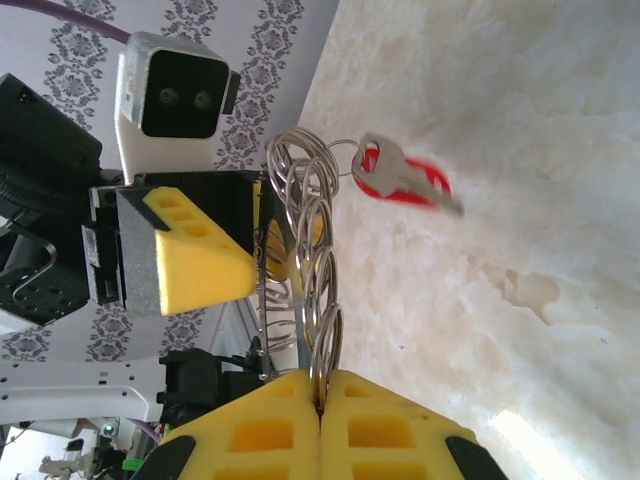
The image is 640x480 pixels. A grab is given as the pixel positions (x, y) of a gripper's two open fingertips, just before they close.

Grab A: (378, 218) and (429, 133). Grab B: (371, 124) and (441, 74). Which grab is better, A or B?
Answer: A

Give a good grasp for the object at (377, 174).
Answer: [[372, 214], [408, 124]]

